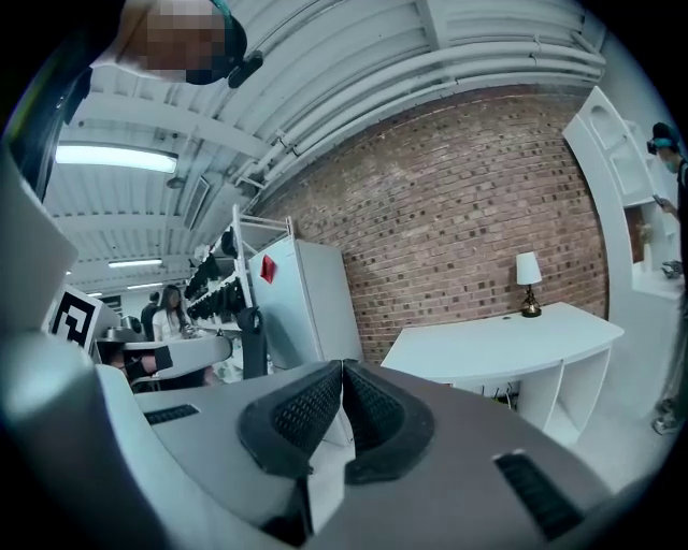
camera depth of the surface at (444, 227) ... 1.01 m
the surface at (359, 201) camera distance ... 1.30 m
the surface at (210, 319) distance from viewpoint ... 1.71 m
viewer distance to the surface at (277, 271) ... 0.95 m
